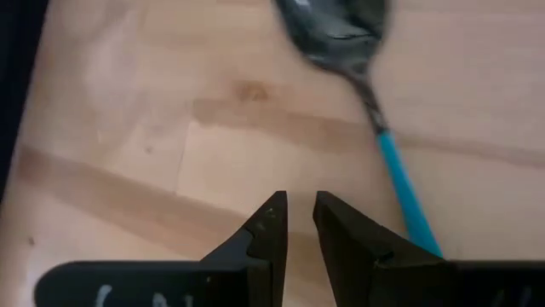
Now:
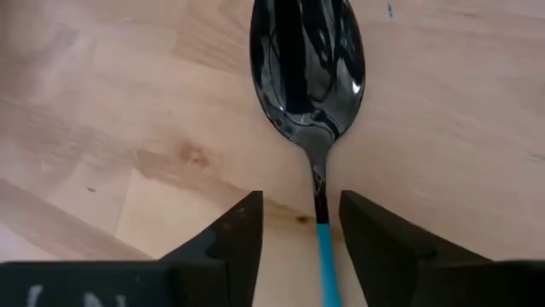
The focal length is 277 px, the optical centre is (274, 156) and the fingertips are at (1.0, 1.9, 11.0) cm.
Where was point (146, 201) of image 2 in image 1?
[207, 150]
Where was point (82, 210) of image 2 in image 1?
[140, 172]
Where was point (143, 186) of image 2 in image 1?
[202, 135]
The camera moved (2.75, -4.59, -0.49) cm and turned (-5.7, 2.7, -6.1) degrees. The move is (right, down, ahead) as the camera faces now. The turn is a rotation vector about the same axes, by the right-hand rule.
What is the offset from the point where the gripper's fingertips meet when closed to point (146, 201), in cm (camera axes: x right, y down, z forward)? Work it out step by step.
Same point in image 1: (207, 150)
Lens distortion: small
With the camera's turn undone = (207, 150) rotated by (5.7, -2.7, 6.1) degrees = (195, 114)
Shift in y = 114 - 201 = -87 px
Pixels from centre = 114 - 156 = -42 px
Depth = (focal length * move down - pixels from centre * move ahead) / shift = (277 * (-4.59) - (-42) * (-0.49)) / (-87) = (-1271.43 - 20.58) / (-87) = -1292.01 / (-87) = 14.9 cm
Right of the camera = (x - centre x) * depth / focal length = (146 - 274) * 14.9 / 277 = -6.9 cm
Down from the camera = (y - centre y) * depth / focal length = (201 - 156) * 14.9 / 277 = 2.4 cm
From the fingertips = (right, down, depth) - fingertips = (-6.9, 2.4, 14.9) - (1.0, 1.9, 11.0) = (-7.9, 0.5, 3.9) cm
Between the fingers? no
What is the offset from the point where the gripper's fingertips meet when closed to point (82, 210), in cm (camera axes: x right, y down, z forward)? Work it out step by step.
Same point in image 1: (140, 172)
Lens distortion: small
With the camera's turn undone = (140, 172) rotated by (5.7, -2.7, 6.1) degrees = (124, 129)
Shift in y = 129 - 210 = -81 px
Pixels from centre = 129 - 156 = -27 px
Depth = (focal length * move down - pixels from centre * move ahead) / shift = (277 * (-4.59) - (-27) * (-0.49)) / (-81) = (-1271.43 - 13.23) / (-81) = -1284.66 / (-81) = 15.9 cm
Right of the camera ~ -11.2 cm
Down from the camera ~ 3.1 cm
From the fingertips = (right, down, depth) - fingertips = (-11.2, 3.1, 15.9) - (1.0, 1.9, 11.0) = (-12.2, 1.2, 4.9) cm
Between the fingers? no
